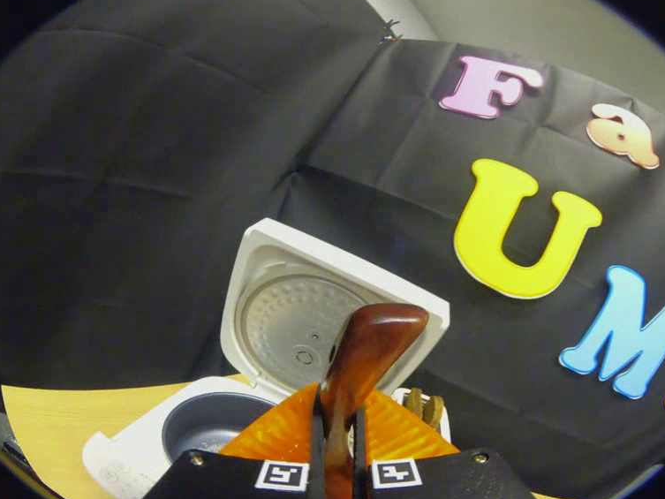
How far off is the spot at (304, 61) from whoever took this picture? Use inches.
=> 28
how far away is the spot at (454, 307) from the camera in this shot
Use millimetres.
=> 594
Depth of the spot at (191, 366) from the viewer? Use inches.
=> 34
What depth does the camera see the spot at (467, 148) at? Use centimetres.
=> 63
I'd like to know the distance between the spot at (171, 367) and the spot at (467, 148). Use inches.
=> 51
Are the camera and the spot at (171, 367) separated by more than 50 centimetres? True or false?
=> True
